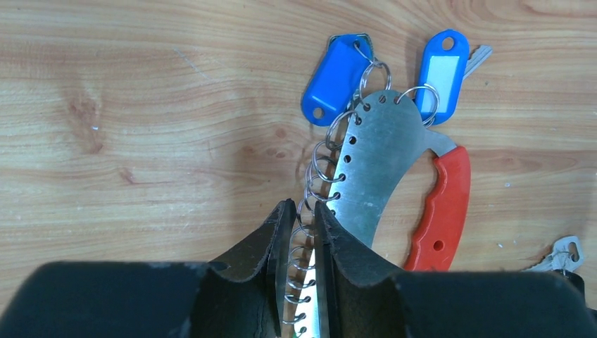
If the red grip were pushed farther away from the gripper in the camera view, which side of the gripper would it end up on, right or left?
[A] right
[B] left

[A]

To drag the red grip away from the centre of the photo, which way should it be pulled, right or left?
[A] left
[B] right

[B]

